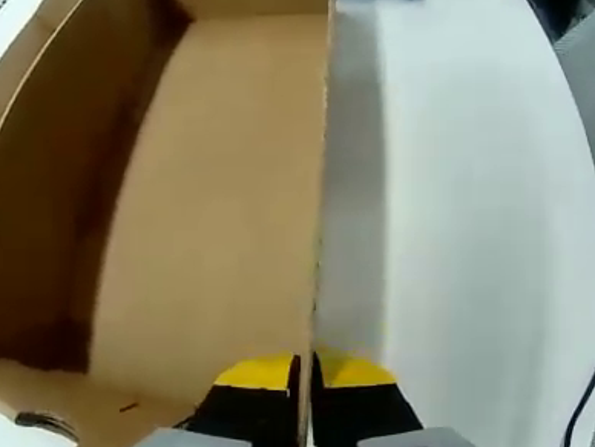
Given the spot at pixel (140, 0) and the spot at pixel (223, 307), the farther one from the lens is the spot at pixel (140, 0).
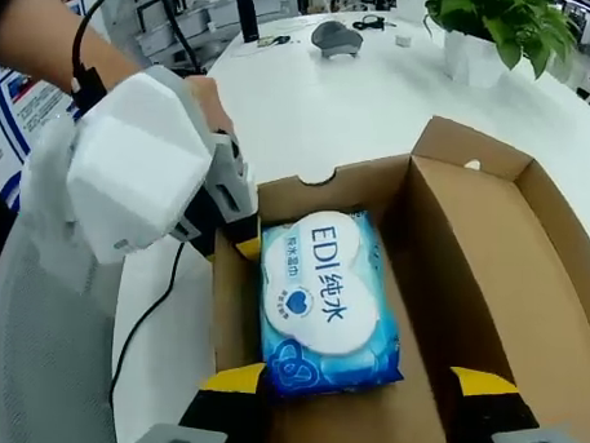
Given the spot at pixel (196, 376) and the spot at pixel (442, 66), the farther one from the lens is the spot at pixel (442, 66).
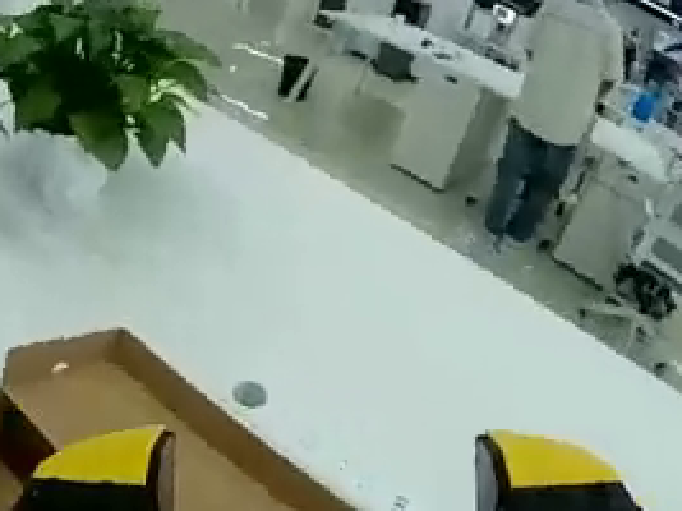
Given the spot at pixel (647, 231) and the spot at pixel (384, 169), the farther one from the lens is the spot at pixel (384, 169).
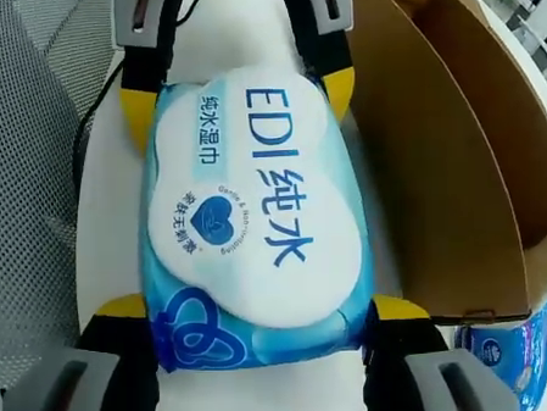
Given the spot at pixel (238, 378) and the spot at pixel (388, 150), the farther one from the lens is the spot at pixel (388, 150).
